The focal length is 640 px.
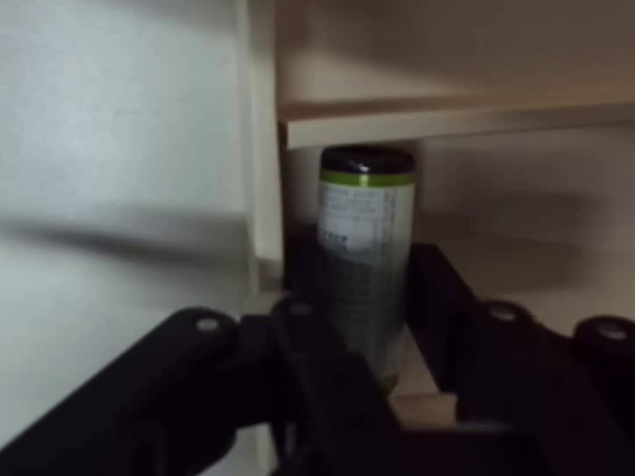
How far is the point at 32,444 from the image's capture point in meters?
0.087

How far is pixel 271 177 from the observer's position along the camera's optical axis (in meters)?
0.158

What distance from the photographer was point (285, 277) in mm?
164

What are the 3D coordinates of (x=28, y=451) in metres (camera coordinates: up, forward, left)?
(-0.029, 0.085, 0.039)

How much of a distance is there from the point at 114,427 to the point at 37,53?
0.103 m

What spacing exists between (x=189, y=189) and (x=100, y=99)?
3.3 centimetres

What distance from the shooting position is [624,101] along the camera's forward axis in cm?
18.3

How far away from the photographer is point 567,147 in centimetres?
18.5

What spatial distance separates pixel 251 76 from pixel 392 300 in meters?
0.065

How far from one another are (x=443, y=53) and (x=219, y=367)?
0.105 meters

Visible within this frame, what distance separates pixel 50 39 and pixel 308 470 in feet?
0.397

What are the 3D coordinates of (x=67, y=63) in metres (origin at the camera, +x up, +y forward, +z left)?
(0.044, 0.154, 0.063)

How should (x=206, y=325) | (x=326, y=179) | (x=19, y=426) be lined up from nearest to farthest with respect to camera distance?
(x=206, y=325) → (x=326, y=179) → (x=19, y=426)

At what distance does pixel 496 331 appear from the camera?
126 mm

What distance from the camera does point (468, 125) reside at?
17.2 centimetres

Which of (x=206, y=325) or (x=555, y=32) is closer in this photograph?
(x=206, y=325)

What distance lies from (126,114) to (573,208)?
0.416 ft

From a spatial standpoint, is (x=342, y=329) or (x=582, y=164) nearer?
(x=342, y=329)

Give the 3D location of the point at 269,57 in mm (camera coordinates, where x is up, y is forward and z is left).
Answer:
(44, 155, 12)

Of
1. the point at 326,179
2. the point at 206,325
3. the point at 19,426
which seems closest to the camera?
the point at 206,325

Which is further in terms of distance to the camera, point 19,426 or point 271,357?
point 19,426

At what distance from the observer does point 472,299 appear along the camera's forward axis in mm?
141

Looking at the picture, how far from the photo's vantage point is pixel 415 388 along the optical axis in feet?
0.649
